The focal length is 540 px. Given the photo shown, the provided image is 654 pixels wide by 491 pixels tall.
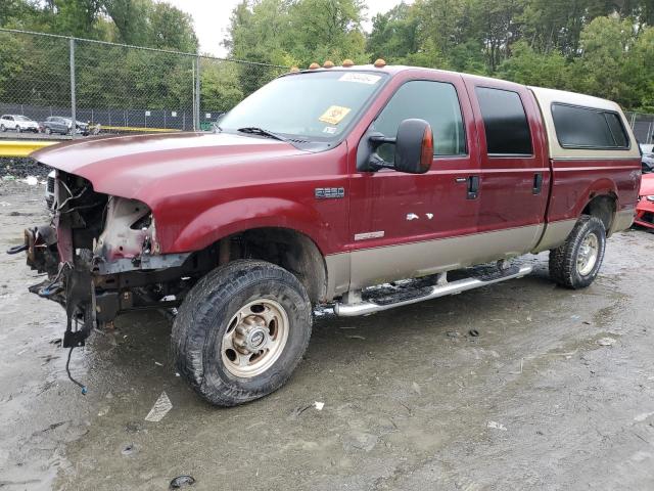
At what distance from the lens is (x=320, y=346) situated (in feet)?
14.0

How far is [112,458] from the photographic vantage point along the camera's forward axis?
109 inches

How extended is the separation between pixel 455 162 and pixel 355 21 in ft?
165

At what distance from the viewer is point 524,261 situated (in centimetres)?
729

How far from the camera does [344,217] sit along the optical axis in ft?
11.6

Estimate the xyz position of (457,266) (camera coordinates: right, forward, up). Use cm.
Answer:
(109, 454, -18)

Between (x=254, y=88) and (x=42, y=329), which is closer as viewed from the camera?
(x=42, y=329)

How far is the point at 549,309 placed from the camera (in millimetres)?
5457

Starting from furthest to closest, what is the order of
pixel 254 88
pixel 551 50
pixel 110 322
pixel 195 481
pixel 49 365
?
pixel 551 50 → pixel 254 88 → pixel 49 365 → pixel 110 322 → pixel 195 481

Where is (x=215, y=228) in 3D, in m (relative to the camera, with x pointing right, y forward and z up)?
(-0.61, 2.94, 0.09)

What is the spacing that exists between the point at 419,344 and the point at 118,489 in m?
2.57

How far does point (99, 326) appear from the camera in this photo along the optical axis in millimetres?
3031

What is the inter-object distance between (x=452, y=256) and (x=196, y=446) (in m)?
2.48

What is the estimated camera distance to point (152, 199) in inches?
107

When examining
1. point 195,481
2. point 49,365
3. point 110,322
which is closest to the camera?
point 195,481

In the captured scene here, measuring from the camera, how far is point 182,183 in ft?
9.30

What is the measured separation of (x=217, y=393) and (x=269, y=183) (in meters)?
1.26

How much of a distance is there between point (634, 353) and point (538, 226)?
54.8 inches

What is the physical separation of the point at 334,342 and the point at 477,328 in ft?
4.46

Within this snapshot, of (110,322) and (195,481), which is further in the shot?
(110,322)

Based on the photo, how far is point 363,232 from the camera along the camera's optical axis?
3680 mm

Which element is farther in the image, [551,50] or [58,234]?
[551,50]

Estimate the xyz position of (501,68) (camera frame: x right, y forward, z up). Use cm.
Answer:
(1827, 5684, 1860)
